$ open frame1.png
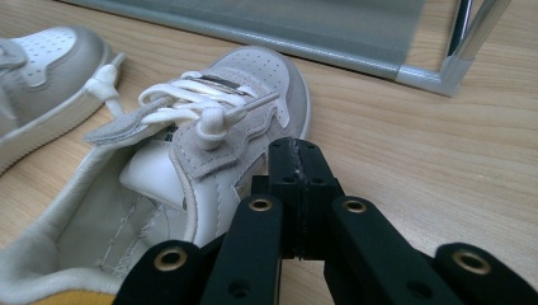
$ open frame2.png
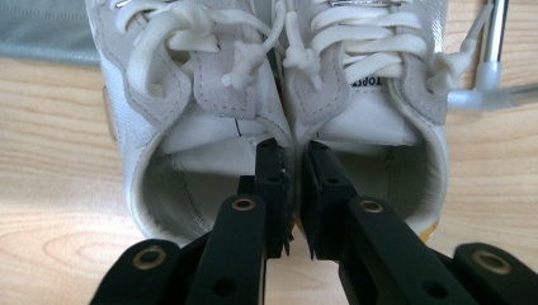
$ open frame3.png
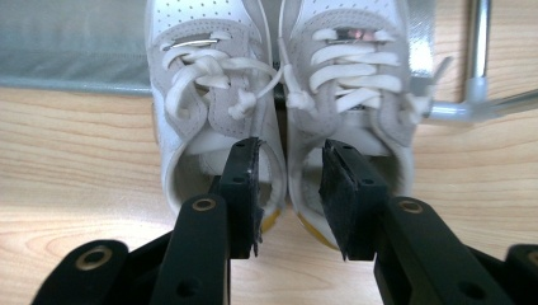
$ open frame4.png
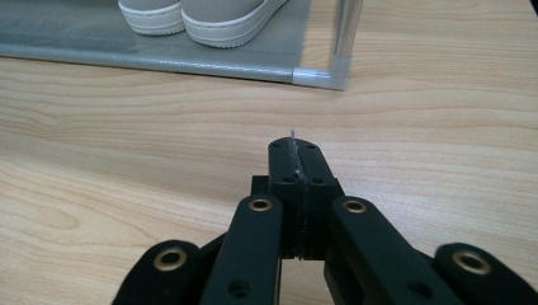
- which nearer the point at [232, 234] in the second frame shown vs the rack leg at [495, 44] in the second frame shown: the point at [232, 234] in the second frame shown
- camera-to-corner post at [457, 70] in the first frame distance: 15.6 cm
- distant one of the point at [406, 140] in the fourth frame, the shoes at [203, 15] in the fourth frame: the shoes at [203, 15] in the fourth frame
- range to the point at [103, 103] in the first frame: 19.6 cm
